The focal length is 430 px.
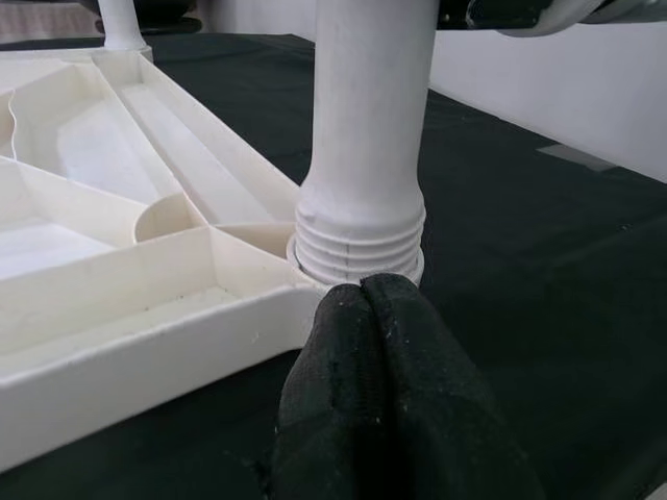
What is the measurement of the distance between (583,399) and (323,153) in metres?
0.158

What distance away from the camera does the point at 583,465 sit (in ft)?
0.548

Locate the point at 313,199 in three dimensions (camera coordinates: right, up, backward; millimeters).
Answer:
(-10, 20, -170)

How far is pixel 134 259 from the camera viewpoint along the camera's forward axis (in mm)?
192

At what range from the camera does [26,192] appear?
0.797 ft

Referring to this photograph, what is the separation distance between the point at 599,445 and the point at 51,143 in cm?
40.8

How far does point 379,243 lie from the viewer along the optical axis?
6.61 inches

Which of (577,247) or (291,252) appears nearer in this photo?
(291,252)

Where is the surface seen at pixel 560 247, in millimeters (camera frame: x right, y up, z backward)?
(152, 2, -291)

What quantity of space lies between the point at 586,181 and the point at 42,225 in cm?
42.8

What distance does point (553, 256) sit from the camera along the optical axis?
0.924ft

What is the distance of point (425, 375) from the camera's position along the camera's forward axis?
6.3 centimetres

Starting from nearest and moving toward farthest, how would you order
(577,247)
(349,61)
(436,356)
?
(436,356) < (349,61) < (577,247)

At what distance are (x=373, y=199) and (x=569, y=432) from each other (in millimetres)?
127

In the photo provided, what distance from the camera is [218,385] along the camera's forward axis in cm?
17.8

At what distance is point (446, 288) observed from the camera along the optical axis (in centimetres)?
24.8

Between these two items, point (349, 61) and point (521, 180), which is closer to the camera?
point (349, 61)

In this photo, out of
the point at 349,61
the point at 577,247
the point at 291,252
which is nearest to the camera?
the point at 349,61

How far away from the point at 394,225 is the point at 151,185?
0.194 m

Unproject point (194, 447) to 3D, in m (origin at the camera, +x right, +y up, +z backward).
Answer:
(-0.054, -0.075, -0.160)

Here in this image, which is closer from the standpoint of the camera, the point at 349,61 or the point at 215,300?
the point at 349,61

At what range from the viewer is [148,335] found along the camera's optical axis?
147 millimetres

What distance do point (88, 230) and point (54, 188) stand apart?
0.029 metres
